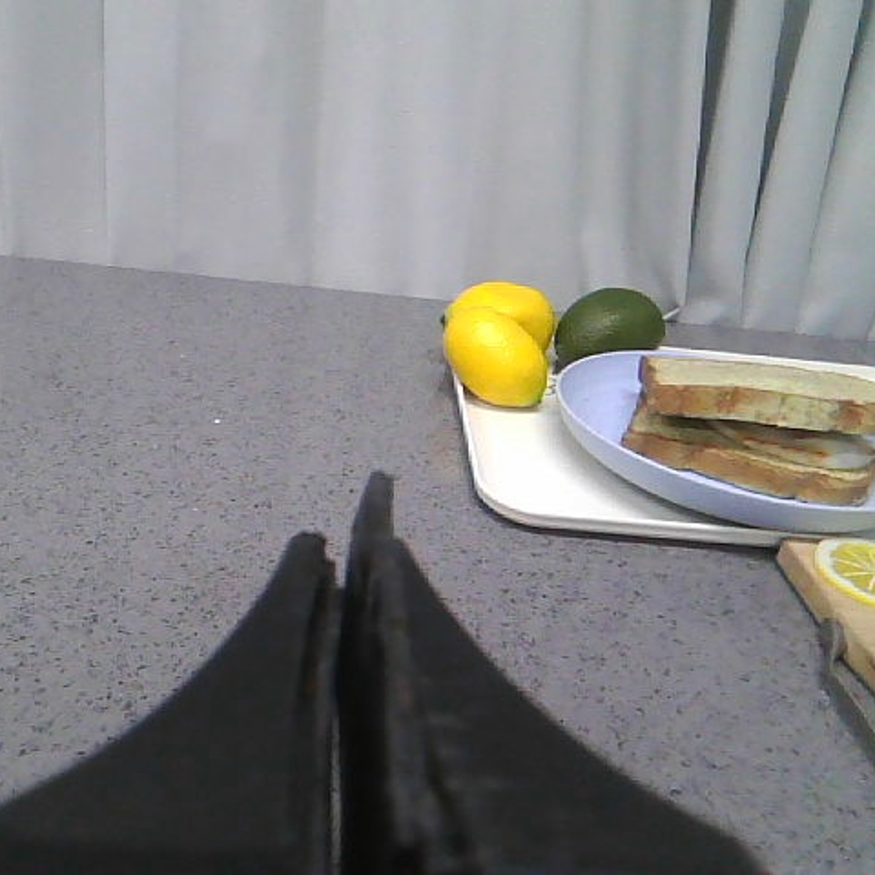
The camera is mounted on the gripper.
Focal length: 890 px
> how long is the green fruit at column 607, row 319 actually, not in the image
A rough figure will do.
around 7cm
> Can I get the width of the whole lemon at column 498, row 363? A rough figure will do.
around 7cm
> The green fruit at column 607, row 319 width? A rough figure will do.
around 5cm
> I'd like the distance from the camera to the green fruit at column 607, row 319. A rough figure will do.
around 65cm
